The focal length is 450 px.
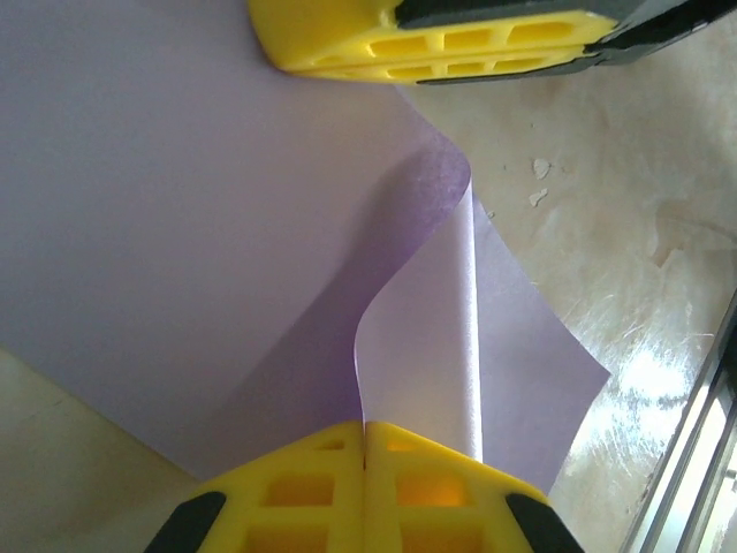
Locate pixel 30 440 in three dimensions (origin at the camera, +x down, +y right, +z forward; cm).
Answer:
(2.6, -5.3, 7.2)

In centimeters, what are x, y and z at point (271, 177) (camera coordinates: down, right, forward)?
(-2.2, -1.9, 9.6)

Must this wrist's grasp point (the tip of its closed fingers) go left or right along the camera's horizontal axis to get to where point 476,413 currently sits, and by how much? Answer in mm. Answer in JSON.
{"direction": "right", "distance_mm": 32}

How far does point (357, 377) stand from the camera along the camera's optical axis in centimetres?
10.8

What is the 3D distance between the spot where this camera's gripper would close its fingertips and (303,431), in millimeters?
15

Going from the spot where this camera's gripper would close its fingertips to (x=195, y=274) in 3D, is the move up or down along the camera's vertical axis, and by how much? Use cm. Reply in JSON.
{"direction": "up", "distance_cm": 3.5}

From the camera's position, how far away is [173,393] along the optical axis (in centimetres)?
8.5

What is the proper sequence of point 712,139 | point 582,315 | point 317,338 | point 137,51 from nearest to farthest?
point 137,51, point 317,338, point 582,315, point 712,139

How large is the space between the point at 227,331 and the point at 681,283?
0.215m

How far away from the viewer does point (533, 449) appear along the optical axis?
14.7 cm

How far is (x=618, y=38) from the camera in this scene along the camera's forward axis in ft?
0.260

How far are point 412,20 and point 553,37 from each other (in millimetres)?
25

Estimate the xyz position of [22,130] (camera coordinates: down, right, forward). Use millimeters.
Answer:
(-24, -55, 72)

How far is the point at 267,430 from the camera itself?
95mm

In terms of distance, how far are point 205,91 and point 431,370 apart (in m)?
0.085

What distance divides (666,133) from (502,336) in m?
0.144

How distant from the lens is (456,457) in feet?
0.247

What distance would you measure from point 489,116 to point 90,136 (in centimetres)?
10.7

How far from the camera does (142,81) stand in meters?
0.082

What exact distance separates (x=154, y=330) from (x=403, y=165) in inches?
2.79

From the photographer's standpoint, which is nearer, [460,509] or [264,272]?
[460,509]

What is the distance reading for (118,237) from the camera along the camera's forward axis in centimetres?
8.0

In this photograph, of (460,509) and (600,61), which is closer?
(460,509)

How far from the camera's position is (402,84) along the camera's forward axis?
0.117 meters

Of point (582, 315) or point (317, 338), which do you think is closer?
point (317, 338)

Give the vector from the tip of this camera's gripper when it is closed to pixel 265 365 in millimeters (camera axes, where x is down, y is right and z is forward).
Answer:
(-16, -21, 1)

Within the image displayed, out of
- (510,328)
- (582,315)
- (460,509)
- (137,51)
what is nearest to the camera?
(460,509)
